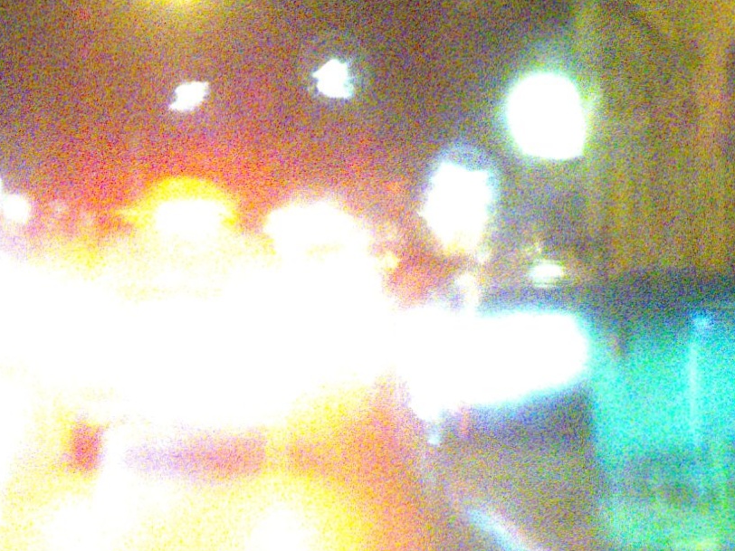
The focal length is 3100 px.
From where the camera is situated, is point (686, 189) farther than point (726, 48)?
Yes

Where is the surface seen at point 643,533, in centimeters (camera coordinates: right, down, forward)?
(146, 136, 1654)

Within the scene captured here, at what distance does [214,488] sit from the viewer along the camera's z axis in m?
23.5

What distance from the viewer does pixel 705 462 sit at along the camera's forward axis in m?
17.9

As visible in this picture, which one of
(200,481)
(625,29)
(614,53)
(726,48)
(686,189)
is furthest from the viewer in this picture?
(614,53)

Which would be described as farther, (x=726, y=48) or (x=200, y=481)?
(x=726, y=48)

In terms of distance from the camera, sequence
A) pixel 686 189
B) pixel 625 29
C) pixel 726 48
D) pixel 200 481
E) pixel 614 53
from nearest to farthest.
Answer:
pixel 200 481
pixel 726 48
pixel 625 29
pixel 686 189
pixel 614 53

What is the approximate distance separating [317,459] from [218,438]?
77 cm

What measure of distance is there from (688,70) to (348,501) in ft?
63.5

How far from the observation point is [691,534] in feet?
54.1

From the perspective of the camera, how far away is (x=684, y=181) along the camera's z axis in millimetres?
41792

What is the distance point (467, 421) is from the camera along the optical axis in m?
26.8

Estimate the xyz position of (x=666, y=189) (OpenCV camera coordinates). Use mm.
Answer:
(4026, -1147, 41910)

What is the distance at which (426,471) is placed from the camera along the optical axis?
87.4 ft

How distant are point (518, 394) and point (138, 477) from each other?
14.6 feet

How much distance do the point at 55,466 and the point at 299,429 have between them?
73.5 inches

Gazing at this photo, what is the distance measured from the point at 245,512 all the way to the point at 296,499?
3920mm

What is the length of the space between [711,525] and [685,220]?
1003 inches

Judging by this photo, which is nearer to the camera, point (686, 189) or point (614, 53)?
point (686, 189)

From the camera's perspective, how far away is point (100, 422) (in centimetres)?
2343

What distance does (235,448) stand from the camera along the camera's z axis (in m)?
23.5

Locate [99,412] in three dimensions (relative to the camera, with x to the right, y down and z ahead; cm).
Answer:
(-202, 102, 2339)

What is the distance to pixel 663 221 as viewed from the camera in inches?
1660
